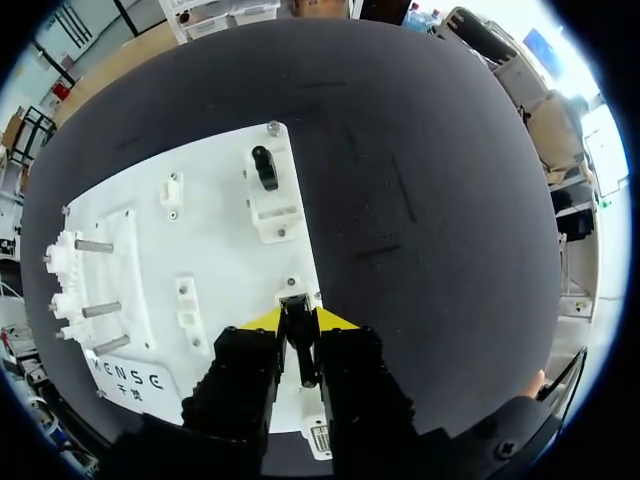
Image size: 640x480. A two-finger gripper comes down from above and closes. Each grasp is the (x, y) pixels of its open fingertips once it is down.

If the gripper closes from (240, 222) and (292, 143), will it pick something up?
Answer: Yes

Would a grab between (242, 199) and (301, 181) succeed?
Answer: Yes

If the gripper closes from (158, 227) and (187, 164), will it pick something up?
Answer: Yes

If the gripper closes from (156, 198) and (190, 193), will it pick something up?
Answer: Yes

